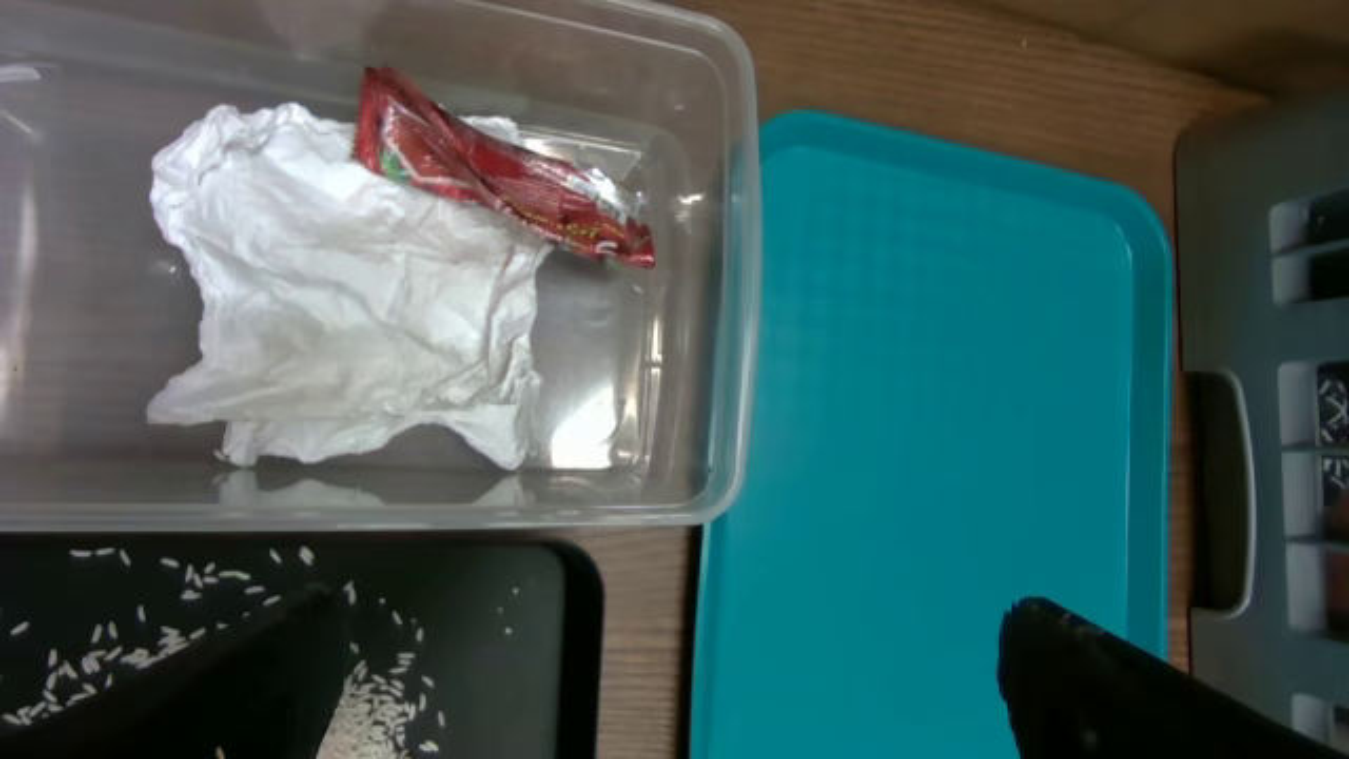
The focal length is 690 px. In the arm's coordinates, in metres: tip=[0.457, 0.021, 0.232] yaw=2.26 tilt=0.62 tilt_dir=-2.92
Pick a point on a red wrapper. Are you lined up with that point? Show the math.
Red wrapper: at (418, 146)
Going straight down, the gripper lands at: (533, 508)
Gap right in the picture: about -0.049 m
Gap up in the picture: about 0.147 m
Picture right, in the arm's axes = (cos(yaw), sin(yaw)) = (cos(2.26), sin(2.26)) = (-0.636, 0.772)
Picture up, in the arm's axes = (-sin(yaw), cos(yaw)) = (-0.772, -0.636)
Move = gap right * picture right + gap up * picture up = -0.049 * (-0.636, 0.772) + 0.147 * (-0.772, -0.636) = (-0.082, -0.131) m
Goal = tip + move = (0.457, 0.021) + (-0.082, -0.131) = (0.375, -0.110) m
Distance to move = sqrt((-0.082)^2 + (-0.131)^2) = 0.155 m
Lined up (within 0.02 m)? 0.155 >= 0.02, so no
